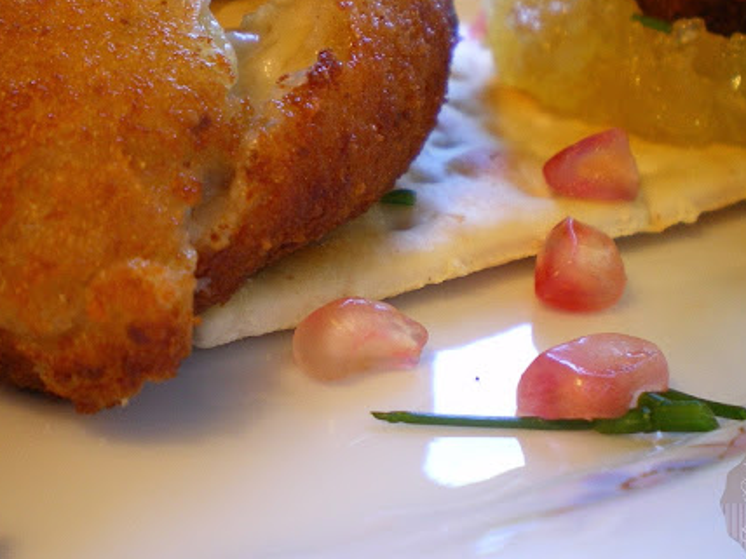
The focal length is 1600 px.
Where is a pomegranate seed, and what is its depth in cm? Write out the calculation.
Position in the image: (591, 377)
Edges: (516, 396), (664, 359)
Size in the image = √((664 - 516)² + (396 - 359)²) = 153 px
Actual size ≈ 1.1 cm
Distance from the camera = focal length · actual size / size in the image = 1600 · 1.1 / 153 = 11.5 cm
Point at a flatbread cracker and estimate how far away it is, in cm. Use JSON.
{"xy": [487, 204], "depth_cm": 13.2}
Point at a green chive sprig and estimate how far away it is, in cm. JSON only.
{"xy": [633, 420], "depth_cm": 10.9}
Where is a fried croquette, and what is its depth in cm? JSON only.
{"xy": [159, 121], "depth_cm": 10.7}
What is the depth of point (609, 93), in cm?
14.7
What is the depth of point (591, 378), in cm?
11.0
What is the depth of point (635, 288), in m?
0.125
